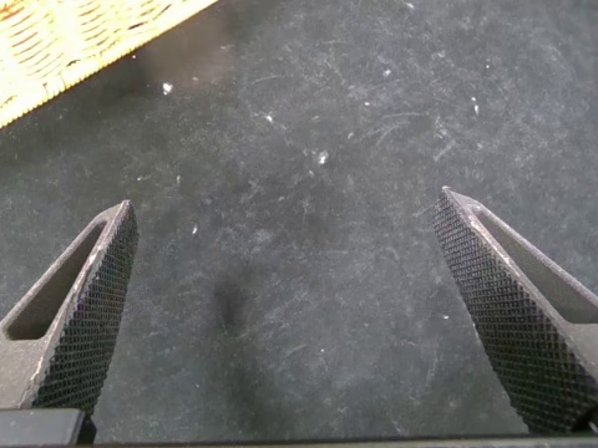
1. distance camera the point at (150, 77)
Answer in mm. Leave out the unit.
206
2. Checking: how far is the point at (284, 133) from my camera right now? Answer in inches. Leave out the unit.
8.5
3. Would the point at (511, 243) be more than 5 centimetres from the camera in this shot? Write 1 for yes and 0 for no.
1
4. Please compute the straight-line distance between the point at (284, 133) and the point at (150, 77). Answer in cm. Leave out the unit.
7.8
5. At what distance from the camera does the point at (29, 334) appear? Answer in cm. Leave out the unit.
6.9
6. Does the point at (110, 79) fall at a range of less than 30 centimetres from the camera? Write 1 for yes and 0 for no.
1
